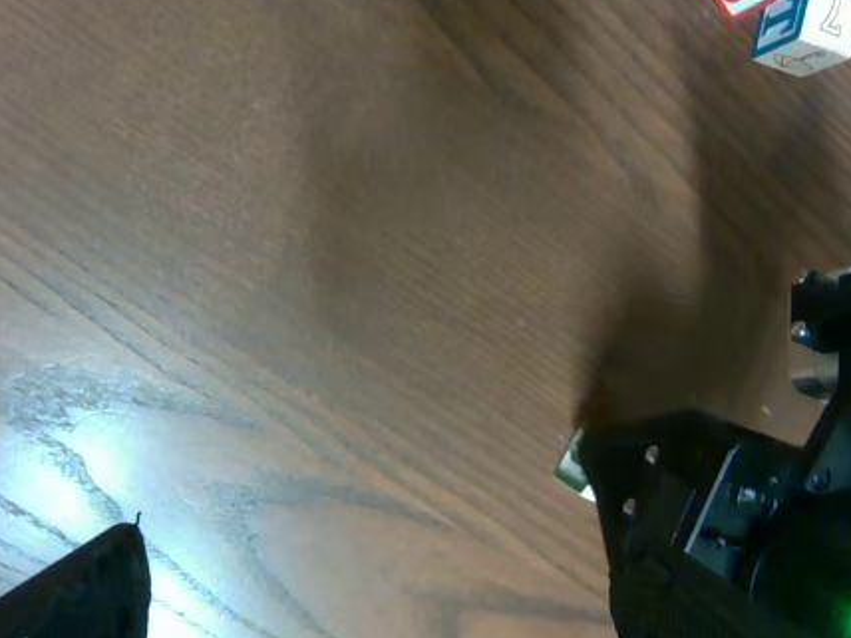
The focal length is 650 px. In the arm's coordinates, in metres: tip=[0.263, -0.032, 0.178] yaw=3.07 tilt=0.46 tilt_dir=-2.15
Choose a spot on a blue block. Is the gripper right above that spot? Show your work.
Blue block: at (786, 12)
Going straight down, the gripper lands at: (277, 385)
Gap right in the picture: about 0.231 m
Gap up in the picture: about 0.171 m
Picture right, in the arm's axes = (cos(yaw), sin(yaw)) = (cos(3.07), sin(3.07)) = (-0.997, 0.072)
Picture up, in the arm's axes = (-sin(yaw), cos(yaw)) = (-0.072, -0.997)
Move = gap right * picture right + gap up * picture up = 0.231 * (-0.997, 0.072) + 0.171 * (-0.072, -0.997) = (-0.243, -0.154) m
Target = tip + move = (0.263, -0.032) + (-0.243, -0.154) = (0.020, -0.186) m
Distance to move = sqrt((-0.243)^2 + (-0.154)^2) = 0.288 m
Lined up (within 0.02 m)? 0.288 >= 0.02, so no
